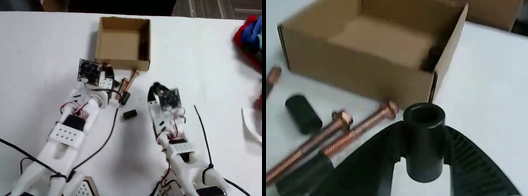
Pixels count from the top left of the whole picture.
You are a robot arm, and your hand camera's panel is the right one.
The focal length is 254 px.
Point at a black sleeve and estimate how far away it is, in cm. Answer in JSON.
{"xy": [425, 127], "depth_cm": 11.3}
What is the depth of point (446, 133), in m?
0.125
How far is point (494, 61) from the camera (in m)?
0.355
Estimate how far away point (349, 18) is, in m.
0.347
